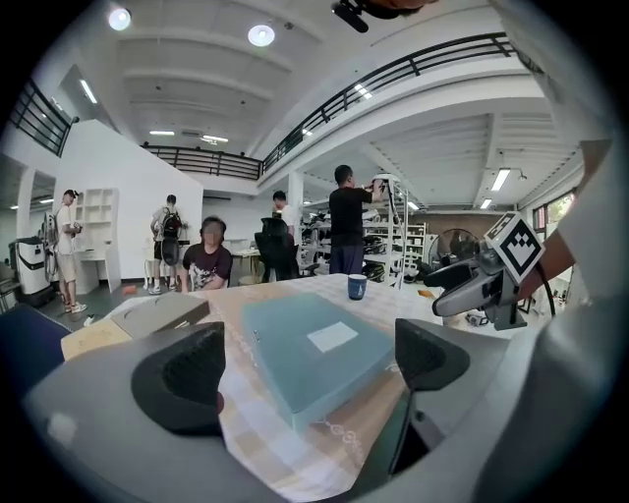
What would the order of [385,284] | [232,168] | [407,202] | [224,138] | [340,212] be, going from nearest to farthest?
[340,212] < [385,284] < [407,202] < [232,168] < [224,138]

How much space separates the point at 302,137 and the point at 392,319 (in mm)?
4026

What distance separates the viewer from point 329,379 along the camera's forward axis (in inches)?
6.39

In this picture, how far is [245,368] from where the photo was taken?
8.68 inches

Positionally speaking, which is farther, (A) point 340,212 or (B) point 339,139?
(B) point 339,139

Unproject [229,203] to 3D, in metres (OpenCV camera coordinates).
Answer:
(-3.141, -1.713, 4.926)

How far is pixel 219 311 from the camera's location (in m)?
0.413

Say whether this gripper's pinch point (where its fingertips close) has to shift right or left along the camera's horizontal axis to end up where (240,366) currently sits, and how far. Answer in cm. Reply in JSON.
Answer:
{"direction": "left", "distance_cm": 15.0}

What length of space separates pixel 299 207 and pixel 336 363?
120.54 inches

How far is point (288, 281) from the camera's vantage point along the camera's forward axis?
0.783m

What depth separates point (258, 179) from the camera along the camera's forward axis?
447.0 cm

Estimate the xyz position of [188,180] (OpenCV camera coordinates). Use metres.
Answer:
(-2.626, -1.456, 2.363)

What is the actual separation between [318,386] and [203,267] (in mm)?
1438

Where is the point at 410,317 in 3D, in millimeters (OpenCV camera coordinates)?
(314, 223, 411)

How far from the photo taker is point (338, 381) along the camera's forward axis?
6.24 inches

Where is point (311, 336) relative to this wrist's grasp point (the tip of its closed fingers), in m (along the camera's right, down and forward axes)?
(-0.014, 0.112, 0.149)

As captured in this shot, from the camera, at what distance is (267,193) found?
4.887 meters

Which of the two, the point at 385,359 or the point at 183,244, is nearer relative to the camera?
the point at 385,359

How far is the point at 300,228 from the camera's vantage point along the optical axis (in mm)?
3091

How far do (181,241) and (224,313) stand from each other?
2.963 m

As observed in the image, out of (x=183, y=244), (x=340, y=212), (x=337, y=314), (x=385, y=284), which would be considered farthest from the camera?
(x=183, y=244)

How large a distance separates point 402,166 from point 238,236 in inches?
222.77

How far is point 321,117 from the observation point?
268.0 centimetres

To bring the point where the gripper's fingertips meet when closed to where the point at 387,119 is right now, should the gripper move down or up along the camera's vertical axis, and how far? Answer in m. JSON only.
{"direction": "up", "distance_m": 1.622}

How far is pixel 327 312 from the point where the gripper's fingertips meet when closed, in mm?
266

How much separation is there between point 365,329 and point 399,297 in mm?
411

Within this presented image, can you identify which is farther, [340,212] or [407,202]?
[407,202]
